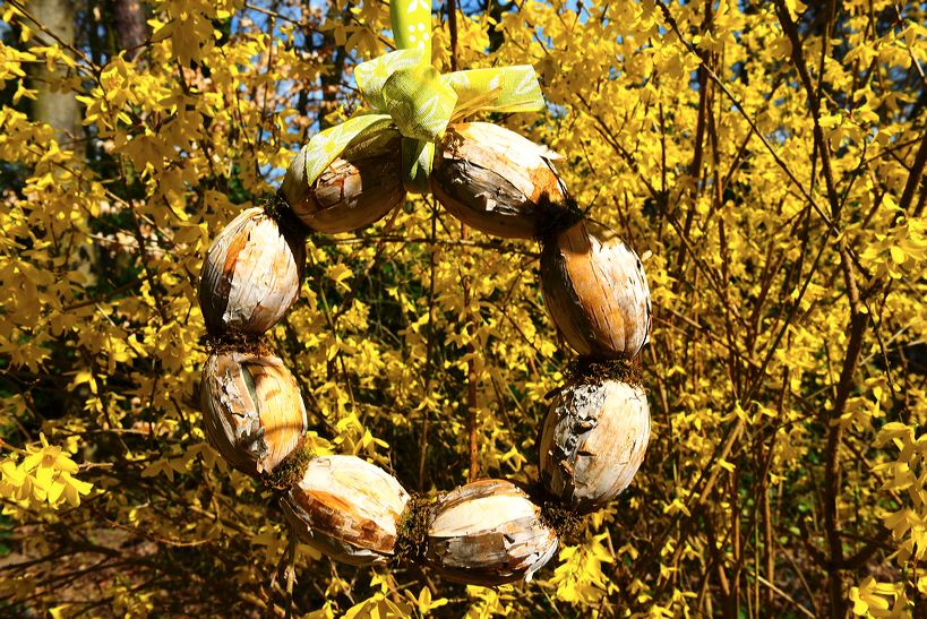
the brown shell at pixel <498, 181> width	5.6 cm
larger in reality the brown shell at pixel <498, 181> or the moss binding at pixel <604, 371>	the brown shell
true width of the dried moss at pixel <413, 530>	1.6 cm
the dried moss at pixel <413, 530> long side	3.8 cm
